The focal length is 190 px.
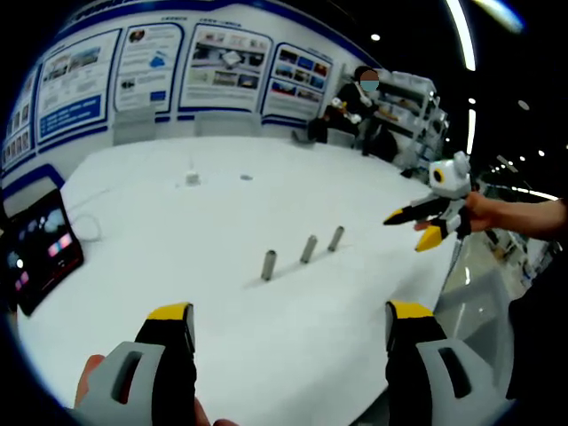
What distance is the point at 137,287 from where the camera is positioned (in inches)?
7.74

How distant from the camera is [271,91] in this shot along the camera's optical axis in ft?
6.430

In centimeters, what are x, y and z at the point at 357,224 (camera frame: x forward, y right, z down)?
(47.9, 18.8, 2.0)

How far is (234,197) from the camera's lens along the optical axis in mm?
453

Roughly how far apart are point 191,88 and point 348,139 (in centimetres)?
168.8

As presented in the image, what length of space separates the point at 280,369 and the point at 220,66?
7.579 feet

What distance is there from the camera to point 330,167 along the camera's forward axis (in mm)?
875

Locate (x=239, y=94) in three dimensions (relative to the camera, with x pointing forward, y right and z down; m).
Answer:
(1.781, -0.547, -1.410)

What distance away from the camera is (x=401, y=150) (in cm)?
202.8

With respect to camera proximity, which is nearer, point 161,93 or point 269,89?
point 161,93

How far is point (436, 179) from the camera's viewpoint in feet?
0.820

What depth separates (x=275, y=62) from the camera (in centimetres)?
170.9

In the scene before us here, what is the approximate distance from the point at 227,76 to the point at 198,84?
0.336m

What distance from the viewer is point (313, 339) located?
0.210m

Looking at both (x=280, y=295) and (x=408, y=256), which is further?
(x=408, y=256)

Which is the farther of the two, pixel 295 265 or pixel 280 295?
pixel 295 265

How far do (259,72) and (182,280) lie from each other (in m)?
2.327

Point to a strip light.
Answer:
[461, 27]
